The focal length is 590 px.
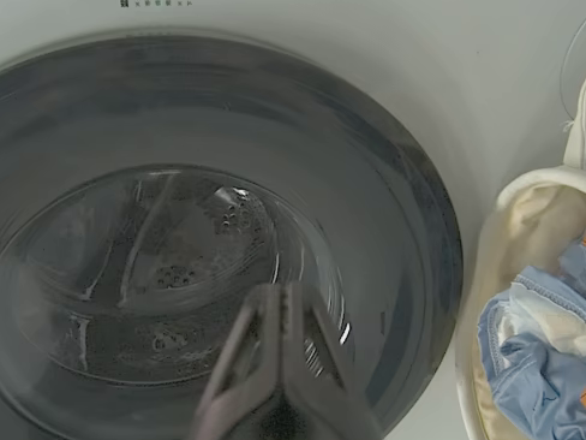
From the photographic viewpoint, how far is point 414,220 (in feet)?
1.460

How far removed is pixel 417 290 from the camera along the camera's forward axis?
1.581 ft

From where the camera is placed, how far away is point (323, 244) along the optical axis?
0.478 metres

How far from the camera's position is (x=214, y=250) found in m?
0.518

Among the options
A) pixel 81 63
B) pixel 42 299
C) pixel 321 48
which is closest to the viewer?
pixel 81 63

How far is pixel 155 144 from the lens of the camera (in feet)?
1.301

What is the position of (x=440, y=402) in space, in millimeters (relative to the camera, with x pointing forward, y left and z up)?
(597, -146, -182)

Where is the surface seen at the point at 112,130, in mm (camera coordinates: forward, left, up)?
(381, 117, 58)

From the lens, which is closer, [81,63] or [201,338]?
[81,63]

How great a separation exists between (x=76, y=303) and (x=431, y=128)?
0.330 meters

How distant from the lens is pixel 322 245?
0.481m

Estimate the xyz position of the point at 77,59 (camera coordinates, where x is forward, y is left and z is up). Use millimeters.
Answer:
(347, 128, 95)

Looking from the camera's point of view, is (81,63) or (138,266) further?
(138,266)

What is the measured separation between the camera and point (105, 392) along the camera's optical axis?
21.58 inches

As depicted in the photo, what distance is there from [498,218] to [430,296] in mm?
89

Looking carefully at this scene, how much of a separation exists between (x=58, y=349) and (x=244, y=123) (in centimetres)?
27.5

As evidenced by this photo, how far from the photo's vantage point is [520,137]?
47.7cm

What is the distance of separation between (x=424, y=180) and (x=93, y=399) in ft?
1.184

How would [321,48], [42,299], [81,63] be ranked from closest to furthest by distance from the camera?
[81,63] < [321,48] < [42,299]

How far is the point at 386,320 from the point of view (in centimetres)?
50.5

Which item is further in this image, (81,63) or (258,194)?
(258,194)

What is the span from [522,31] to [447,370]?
0.319 m

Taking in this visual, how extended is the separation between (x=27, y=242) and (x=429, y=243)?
30.9 centimetres
